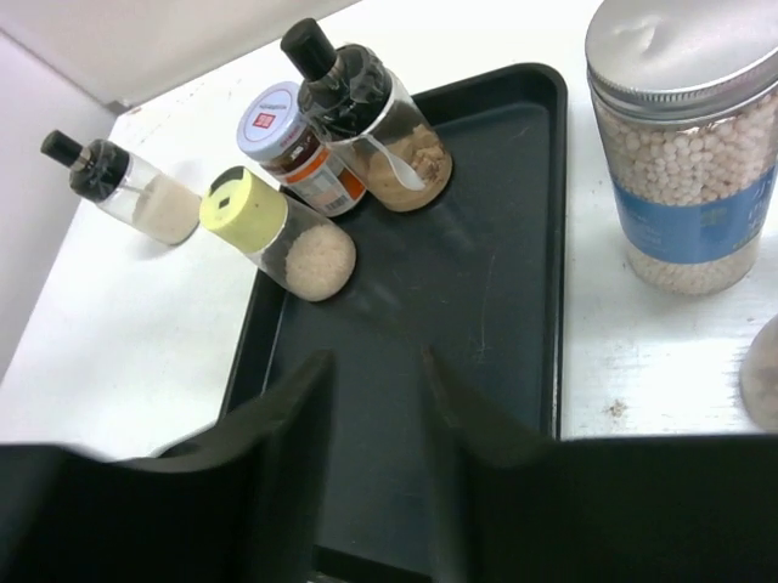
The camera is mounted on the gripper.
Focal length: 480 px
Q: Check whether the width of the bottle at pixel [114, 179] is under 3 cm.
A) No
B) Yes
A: A)
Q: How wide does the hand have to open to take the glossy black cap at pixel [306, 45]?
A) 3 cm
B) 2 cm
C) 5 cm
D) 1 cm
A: A)
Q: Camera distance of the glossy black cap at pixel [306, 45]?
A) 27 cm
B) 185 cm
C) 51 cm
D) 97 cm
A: A)
